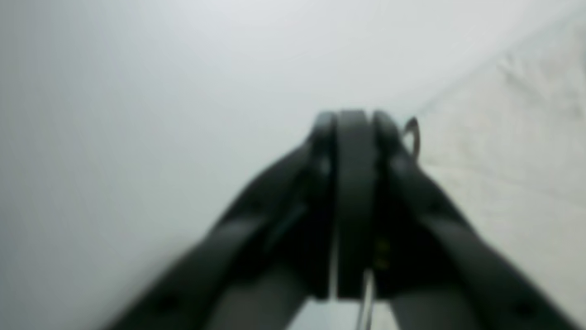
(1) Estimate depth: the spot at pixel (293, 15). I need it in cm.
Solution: That's 20.9cm.
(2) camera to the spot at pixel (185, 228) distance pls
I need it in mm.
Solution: Looks like 200mm.
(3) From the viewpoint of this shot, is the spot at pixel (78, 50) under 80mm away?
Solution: no
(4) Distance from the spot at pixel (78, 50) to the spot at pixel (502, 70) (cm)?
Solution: Straight line: 21.4cm.
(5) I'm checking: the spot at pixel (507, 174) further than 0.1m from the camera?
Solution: yes
